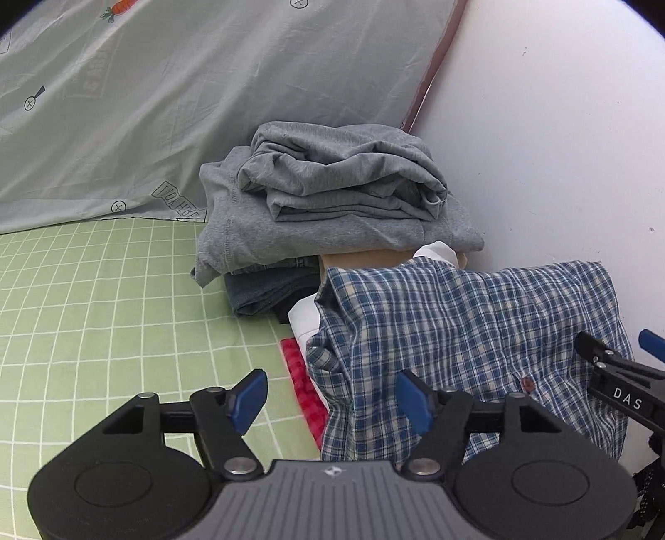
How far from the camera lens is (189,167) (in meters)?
0.44

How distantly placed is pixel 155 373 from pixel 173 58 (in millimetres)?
453

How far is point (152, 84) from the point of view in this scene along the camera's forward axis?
1.098 ft

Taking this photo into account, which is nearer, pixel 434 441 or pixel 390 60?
pixel 434 441

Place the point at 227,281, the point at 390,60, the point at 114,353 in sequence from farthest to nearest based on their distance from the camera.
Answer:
the point at 390,60
the point at 227,281
the point at 114,353

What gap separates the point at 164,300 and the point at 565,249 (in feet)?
1.62

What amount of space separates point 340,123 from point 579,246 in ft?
1.34

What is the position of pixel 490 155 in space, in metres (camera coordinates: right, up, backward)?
(0.239, 0.221, -0.384)

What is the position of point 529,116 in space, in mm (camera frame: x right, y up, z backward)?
(275, 258, -308)

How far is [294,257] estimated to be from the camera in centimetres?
30.7

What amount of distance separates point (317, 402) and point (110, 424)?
227mm

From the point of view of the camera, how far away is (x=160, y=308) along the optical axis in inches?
12.82

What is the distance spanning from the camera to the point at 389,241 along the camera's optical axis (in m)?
0.30

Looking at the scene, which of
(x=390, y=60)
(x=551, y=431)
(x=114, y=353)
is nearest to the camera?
(x=551, y=431)

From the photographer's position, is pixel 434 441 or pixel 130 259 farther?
pixel 130 259

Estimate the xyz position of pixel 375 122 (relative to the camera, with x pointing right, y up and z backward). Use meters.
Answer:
(0.077, 0.316, -0.476)

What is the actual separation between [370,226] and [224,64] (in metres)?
0.35

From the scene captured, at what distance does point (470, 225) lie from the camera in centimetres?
34.2

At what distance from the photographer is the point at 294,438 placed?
0.842 ft

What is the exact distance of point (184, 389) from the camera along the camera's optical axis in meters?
0.26

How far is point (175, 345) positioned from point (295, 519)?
0.970 ft

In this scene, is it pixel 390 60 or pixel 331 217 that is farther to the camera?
pixel 390 60

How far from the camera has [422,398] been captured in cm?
10.4
